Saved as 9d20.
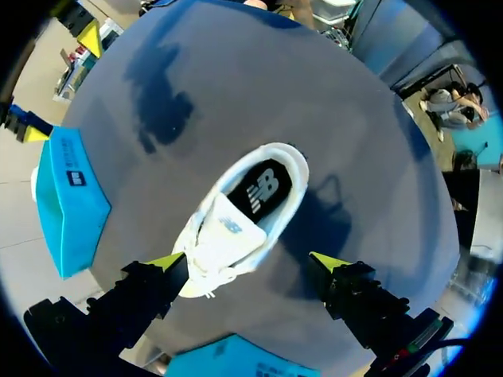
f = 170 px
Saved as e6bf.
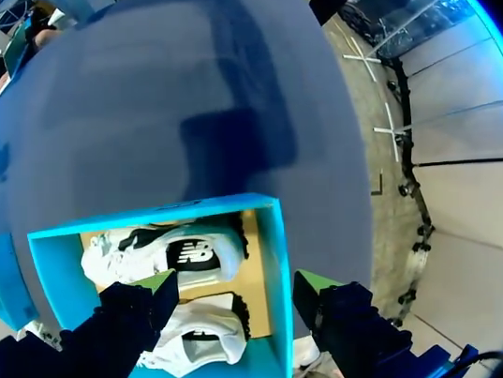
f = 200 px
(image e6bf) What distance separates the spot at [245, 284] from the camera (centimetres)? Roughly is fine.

Somewhere near 32 cm.

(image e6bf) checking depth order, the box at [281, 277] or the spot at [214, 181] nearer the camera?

The box at [281, 277], it seems.

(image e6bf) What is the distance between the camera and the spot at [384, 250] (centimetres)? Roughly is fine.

It's roughly 123 cm from the lens.

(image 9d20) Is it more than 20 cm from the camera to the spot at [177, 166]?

yes

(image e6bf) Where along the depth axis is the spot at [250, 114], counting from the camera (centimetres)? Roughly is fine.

Somewhere near 32 cm.

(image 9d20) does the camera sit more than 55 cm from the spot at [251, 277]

no

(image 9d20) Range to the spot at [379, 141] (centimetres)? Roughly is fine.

About 24 cm.

